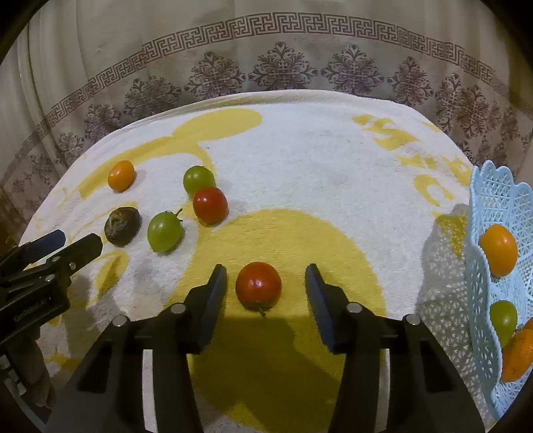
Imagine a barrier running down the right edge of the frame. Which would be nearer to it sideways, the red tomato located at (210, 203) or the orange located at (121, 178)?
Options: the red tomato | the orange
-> the red tomato
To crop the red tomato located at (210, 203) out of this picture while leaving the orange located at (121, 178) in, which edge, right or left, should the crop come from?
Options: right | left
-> right
